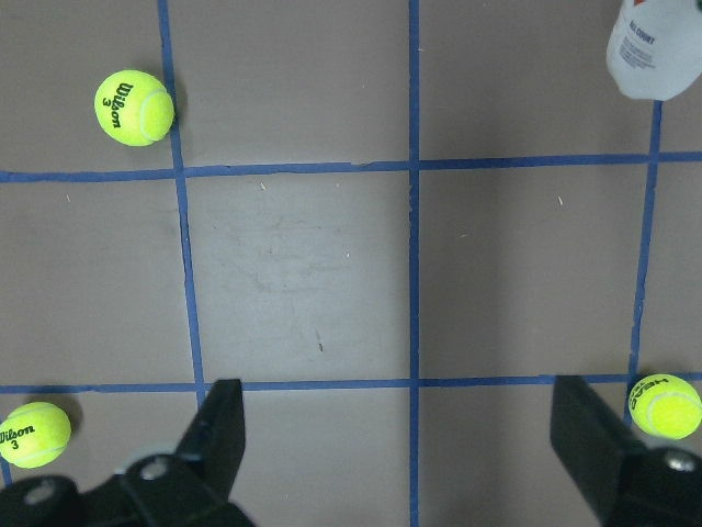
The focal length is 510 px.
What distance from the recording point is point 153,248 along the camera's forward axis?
1.764 feet

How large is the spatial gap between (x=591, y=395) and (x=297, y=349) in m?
0.453

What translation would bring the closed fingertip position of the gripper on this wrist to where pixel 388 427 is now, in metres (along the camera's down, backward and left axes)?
(0.148, -0.419, -0.021)

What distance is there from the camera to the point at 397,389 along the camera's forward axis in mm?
568

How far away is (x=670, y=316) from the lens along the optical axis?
21.56 inches

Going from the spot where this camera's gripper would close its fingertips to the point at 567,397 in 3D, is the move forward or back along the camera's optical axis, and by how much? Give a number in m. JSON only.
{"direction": "back", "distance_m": 0.027}

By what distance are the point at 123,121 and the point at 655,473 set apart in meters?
0.473

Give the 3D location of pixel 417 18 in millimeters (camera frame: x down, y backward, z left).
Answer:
(-232, -487, -55)

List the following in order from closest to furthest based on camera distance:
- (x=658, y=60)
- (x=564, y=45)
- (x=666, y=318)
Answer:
(x=658, y=60)
(x=564, y=45)
(x=666, y=318)

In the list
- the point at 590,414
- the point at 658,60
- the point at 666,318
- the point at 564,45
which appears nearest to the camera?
the point at 590,414

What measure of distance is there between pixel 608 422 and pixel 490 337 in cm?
45.0

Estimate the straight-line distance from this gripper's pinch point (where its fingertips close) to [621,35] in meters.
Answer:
0.307

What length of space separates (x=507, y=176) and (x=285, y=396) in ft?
1.100

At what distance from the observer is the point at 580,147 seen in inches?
20.13

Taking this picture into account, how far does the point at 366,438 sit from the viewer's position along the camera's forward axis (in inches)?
22.88

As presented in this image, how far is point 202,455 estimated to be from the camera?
0.109 meters

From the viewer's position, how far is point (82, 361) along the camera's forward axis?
56.6 cm

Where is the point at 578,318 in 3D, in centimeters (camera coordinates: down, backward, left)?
(6.1, -54.9, -23.4)

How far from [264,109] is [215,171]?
8.0 centimetres

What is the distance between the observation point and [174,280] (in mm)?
545

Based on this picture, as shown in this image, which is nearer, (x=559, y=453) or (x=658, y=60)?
(x=559, y=453)

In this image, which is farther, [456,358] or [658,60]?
[456,358]

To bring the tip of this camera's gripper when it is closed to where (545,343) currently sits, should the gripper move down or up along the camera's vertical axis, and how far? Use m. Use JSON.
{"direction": "down", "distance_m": 0.049}

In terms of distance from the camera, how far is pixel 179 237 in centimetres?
53.5

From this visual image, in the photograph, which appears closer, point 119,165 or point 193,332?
point 119,165

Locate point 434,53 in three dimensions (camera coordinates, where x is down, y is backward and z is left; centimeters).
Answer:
(-20.1, -49.4, -7.2)

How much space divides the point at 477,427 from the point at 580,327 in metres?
0.158
